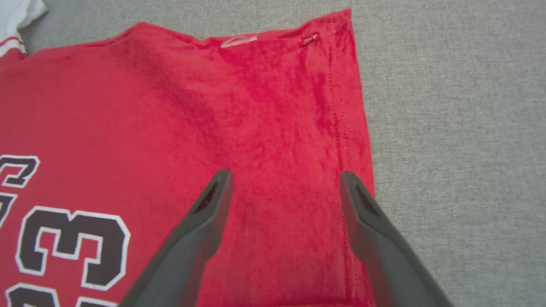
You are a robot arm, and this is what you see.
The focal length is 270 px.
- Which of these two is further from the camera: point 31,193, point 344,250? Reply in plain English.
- Point 31,193 is deeper.
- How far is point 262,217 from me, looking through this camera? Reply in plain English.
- The depth is 149 millimetres.
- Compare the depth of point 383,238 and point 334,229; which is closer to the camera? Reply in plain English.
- The nearer one is point 383,238.
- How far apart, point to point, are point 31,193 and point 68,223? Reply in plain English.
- Somewhere around 39 millimetres.
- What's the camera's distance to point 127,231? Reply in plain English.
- The camera is 159 millimetres from point 127,231.
